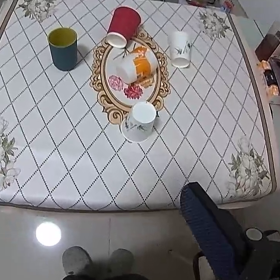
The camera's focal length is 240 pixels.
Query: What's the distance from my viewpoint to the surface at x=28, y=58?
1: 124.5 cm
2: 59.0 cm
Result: 2
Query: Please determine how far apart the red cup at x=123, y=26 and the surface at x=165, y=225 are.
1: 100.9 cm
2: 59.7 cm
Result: 1
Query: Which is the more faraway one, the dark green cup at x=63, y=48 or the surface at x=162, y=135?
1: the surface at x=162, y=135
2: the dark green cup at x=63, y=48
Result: 1
